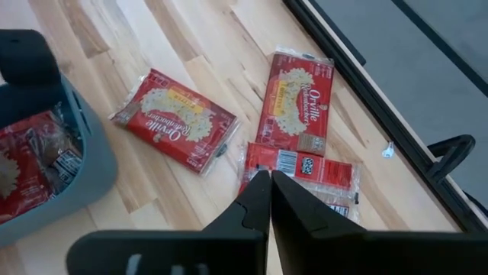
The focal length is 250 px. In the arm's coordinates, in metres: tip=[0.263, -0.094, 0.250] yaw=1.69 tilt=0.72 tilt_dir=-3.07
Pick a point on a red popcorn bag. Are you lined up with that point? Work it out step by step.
Red popcorn bag: pixel (168, 114)
Where the gripper would land if it went straight down: (246, 216)
Gap right in the picture ≈ -0.119 m
Gap up in the picture ≈ 0.142 m
Picture right, in the arm's axes = (cos(yaw), sin(yaw)) = (cos(1.69), sin(1.69)) = (-0.119, 0.993)
Picture up, in the arm's axes = (-sin(yaw), cos(yaw)) = (-0.993, -0.119)
Move = gap right * picture right + gap up * picture up = -0.119 * (-0.119, 0.993) + 0.142 * (-0.993, -0.119) = (-0.127, -0.135) m
Target = tip + move = (0.263, -0.094) + (-0.127, -0.135) = (0.136, -0.229) m
Distance to move = sqrt((-0.127)^2 + (-0.135)^2) = 0.185 m
Lined up (within 0.02 m)? 0.185 >= 0.02, so no
